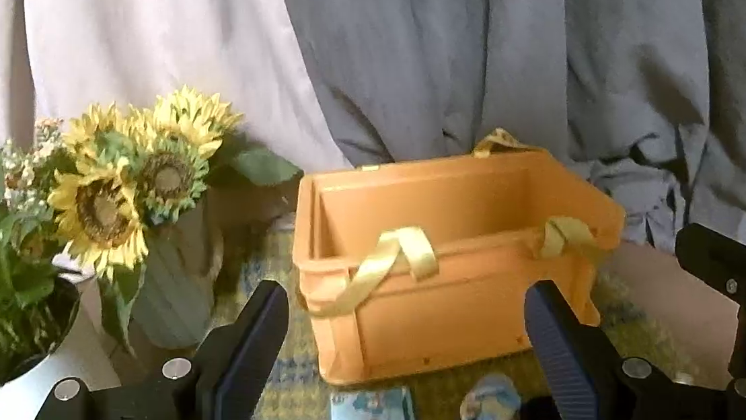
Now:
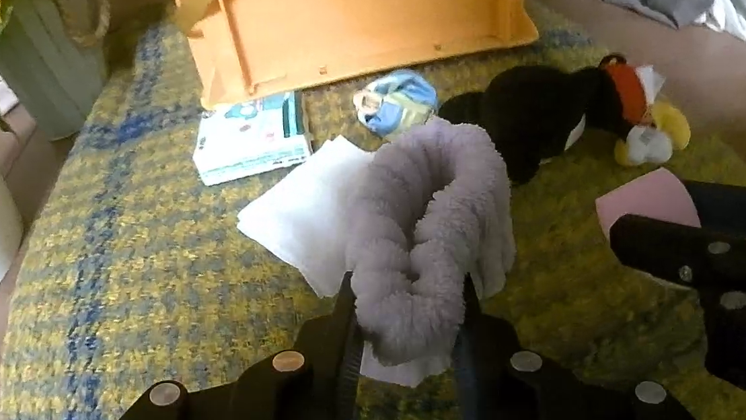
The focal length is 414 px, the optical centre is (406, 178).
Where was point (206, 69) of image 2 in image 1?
[325, 343]
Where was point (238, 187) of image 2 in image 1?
out of view
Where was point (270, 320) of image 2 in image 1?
out of view
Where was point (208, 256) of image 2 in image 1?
out of view
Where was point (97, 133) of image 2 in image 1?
hidden
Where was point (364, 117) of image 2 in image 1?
out of view
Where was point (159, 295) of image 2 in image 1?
out of view
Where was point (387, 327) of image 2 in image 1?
out of view
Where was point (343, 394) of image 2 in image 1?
on the gripper
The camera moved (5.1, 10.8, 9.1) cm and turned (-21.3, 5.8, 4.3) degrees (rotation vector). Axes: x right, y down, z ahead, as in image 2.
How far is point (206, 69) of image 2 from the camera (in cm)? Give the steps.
Match in image 1: (325, 343)
Lens distortion: too large to triangulate
Estimated depth ≈ 29.0 cm
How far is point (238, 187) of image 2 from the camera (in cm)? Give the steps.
Match in image 1: out of view, so can't triangulate
Estimated depth ≈ 23.8 cm
